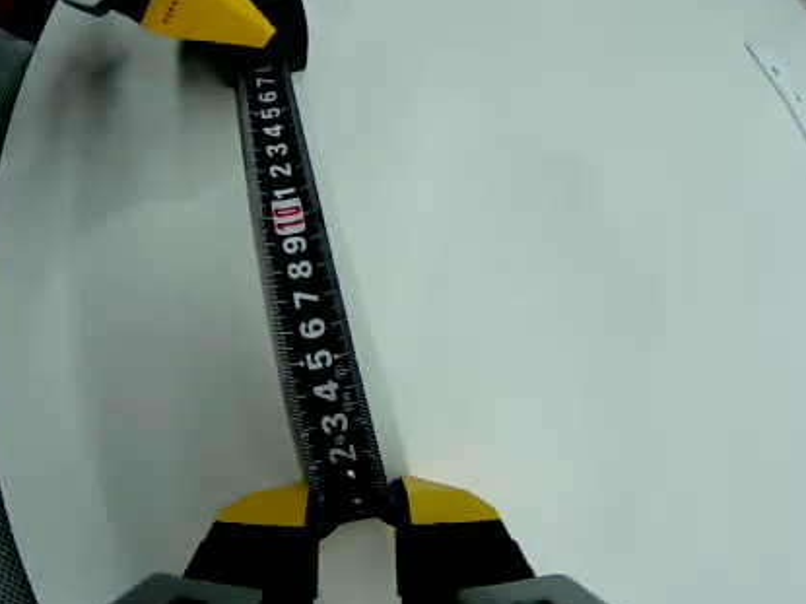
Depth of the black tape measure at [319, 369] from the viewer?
Looks like 12.0 centimetres.
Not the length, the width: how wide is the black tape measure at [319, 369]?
2.3 centimetres, roughly.
